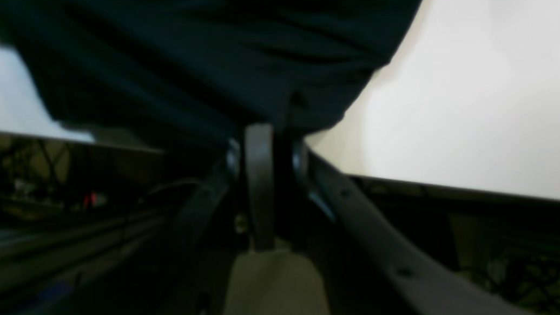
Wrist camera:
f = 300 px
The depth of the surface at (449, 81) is 8 in.
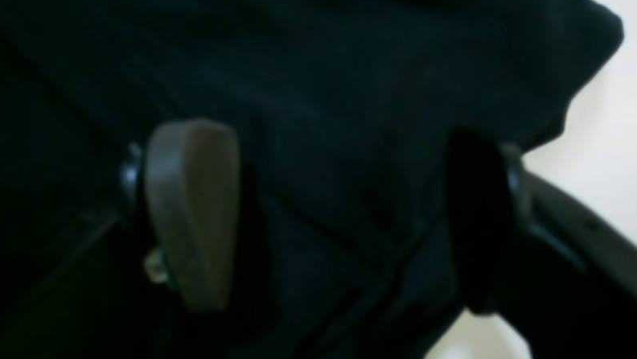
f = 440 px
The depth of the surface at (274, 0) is 5 in.
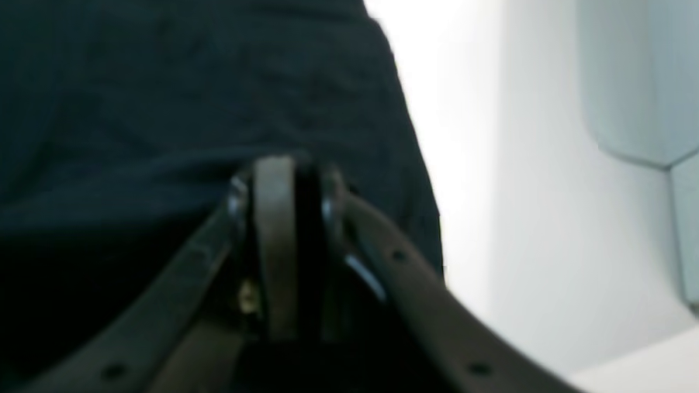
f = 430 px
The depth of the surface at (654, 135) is 14 in.
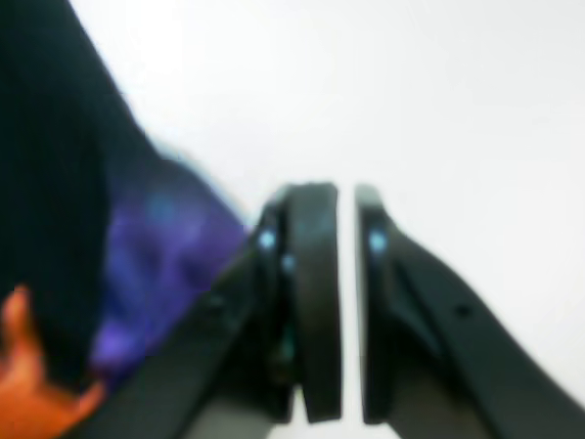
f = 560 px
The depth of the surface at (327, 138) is 9 in.
